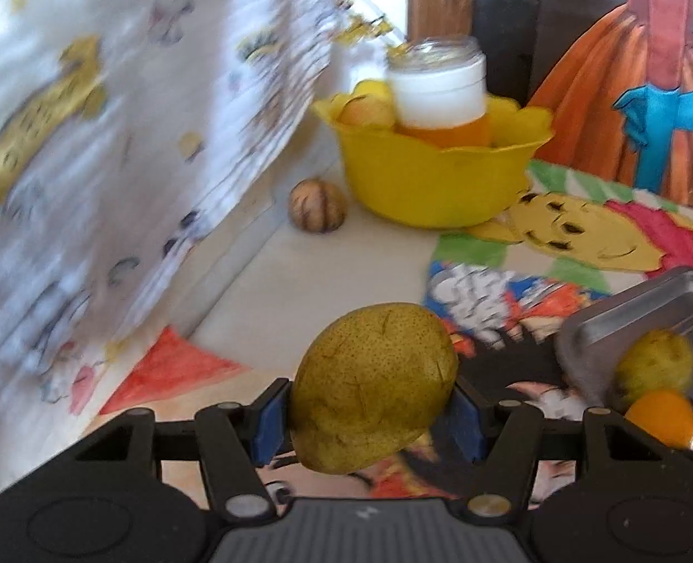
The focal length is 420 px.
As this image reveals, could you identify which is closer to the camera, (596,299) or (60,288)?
(60,288)

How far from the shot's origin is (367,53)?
1.497 feet

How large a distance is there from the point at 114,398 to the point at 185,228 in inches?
4.27

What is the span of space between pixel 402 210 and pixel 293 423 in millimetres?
244

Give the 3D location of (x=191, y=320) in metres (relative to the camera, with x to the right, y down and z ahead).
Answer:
(-0.108, 0.027, 0.272)

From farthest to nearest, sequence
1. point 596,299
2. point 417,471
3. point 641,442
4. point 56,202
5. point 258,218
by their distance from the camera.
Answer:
point 258,218 → point 596,299 → point 417,471 → point 56,202 → point 641,442

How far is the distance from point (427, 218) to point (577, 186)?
235mm

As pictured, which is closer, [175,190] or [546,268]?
[175,190]

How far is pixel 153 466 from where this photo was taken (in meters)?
0.071

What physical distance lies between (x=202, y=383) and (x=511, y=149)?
0.871 feet

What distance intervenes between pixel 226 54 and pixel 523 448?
0.242m

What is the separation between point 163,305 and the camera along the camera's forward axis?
0.746 feet

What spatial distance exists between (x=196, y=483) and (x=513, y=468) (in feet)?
0.586

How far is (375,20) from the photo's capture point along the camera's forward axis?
316mm

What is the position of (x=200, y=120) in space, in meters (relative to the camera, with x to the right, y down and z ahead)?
(-0.083, -0.091, 0.211)

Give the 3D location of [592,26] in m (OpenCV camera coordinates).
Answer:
(0.399, -0.425, 0.493)

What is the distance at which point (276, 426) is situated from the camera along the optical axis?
12.0 centimetres

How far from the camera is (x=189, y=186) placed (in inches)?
8.48

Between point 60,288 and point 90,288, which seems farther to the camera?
point 90,288

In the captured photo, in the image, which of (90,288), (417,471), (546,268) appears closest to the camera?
(90,288)

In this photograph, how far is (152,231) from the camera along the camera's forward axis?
0.637ft

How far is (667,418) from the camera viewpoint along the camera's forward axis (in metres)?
0.110

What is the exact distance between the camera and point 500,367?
244 mm
